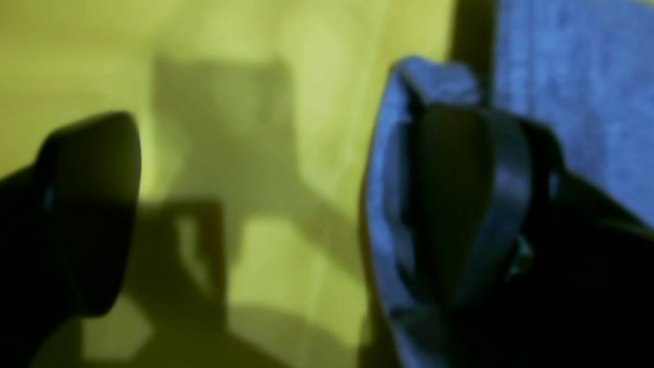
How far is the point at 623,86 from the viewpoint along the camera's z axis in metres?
0.136

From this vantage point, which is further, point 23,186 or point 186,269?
point 186,269

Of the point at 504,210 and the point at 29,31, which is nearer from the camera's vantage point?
the point at 504,210

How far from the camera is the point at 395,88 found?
0.130 metres

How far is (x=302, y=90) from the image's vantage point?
0.130 m

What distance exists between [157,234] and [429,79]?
0.082 meters

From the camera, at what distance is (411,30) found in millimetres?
138

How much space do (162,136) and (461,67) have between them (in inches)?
3.30

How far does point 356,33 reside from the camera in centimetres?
13.6

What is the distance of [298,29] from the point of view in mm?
135

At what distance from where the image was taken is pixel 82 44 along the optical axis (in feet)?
0.419

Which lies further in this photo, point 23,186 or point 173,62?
point 173,62

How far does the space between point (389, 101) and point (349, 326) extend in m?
0.059

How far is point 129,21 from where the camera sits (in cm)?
13.1

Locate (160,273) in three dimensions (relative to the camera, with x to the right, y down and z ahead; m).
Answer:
(-0.042, 0.022, 0.116)

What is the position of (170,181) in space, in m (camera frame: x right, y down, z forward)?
(-0.041, -0.001, 0.121)

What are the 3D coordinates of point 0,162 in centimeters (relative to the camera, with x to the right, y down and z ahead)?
(-8.7, -0.6, 11.9)

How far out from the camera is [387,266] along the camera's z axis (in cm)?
11.4

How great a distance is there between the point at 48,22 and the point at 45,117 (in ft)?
0.097

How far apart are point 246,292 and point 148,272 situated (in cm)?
2.5
